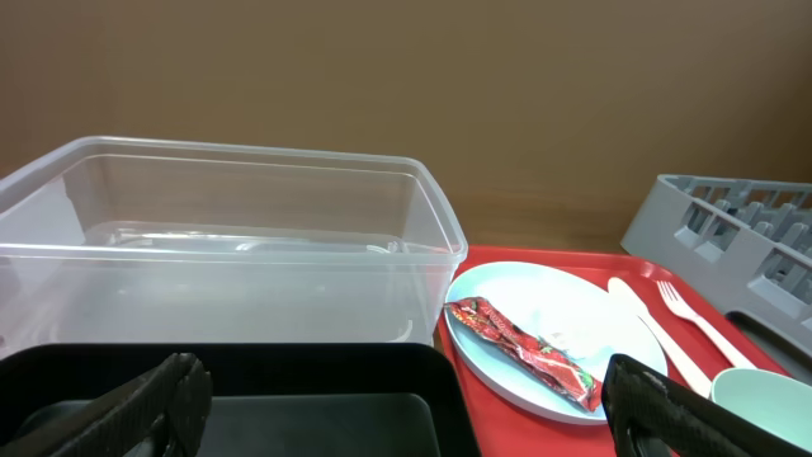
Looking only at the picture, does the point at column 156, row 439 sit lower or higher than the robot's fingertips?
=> lower
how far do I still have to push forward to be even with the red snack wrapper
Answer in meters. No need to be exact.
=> about 0.19 metres
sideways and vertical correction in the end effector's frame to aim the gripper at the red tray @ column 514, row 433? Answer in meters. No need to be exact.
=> 0.07 metres to the right; 0.17 metres down
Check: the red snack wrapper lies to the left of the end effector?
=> no
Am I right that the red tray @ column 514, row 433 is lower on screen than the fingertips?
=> yes
